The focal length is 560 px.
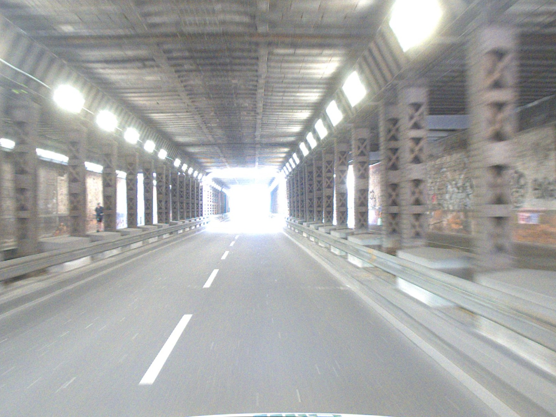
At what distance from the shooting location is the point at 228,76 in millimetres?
14606

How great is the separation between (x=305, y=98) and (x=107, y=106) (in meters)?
6.11

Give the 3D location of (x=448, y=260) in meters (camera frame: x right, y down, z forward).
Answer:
(2.33, 0.67, 7.70)

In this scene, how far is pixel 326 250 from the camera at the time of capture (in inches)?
729

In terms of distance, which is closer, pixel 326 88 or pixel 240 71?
pixel 240 71

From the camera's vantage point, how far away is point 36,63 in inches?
462

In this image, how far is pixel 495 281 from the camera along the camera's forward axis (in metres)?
5.83

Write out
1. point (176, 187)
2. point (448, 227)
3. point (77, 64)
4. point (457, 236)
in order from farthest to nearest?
1. point (176, 187)
2. point (448, 227)
3. point (457, 236)
4. point (77, 64)

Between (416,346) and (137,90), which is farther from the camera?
(137,90)

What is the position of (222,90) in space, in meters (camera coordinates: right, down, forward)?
(-1.63, -3.31, 16.44)

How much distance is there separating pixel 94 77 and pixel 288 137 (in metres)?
14.1

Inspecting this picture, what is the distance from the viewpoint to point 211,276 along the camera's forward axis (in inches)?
492

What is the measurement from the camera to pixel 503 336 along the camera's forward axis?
568 cm

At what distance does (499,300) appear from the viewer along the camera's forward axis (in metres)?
5.62

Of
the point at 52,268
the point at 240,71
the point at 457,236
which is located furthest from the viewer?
the point at 457,236

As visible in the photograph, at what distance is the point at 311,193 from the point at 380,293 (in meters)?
19.9

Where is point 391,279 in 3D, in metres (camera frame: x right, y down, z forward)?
(2.13, 1.26, 10.55)

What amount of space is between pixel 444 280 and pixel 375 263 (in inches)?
157

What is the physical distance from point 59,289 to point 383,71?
789 centimetres

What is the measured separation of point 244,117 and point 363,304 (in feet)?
43.4

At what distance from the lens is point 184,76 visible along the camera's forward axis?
1469cm

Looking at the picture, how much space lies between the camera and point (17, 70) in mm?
11140
